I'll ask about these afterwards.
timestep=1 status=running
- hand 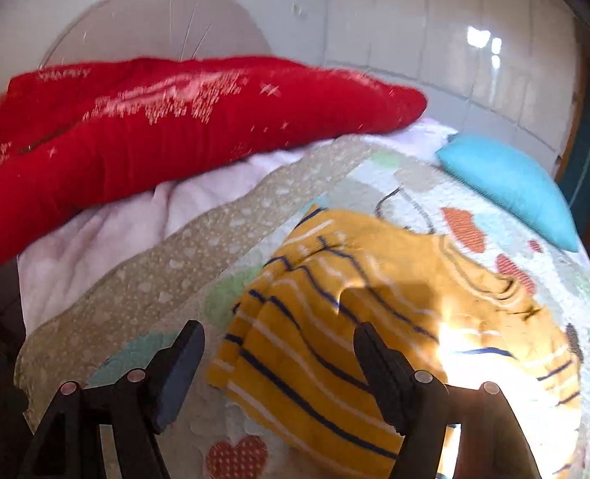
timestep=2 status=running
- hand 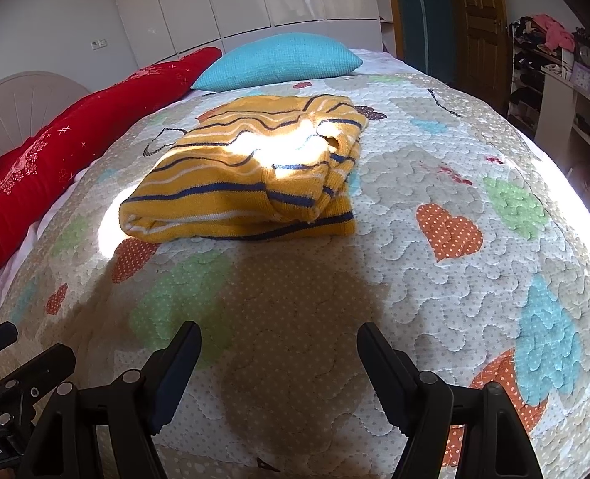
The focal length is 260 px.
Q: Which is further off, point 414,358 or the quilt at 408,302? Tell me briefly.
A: I'd go with the quilt at 408,302.
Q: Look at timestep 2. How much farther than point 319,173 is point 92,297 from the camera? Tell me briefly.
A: It's 2.7 centimeters farther away.
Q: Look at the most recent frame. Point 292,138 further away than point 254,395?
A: Yep.
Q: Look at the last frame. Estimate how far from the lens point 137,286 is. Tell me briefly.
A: The camera is 18.3 centimeters from point 137,286.
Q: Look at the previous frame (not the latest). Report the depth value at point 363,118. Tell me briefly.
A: I'd estimate 60.4 centimeters.
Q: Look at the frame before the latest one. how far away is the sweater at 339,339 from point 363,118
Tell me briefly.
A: Roughly 60.3 centimeters in a straight line.
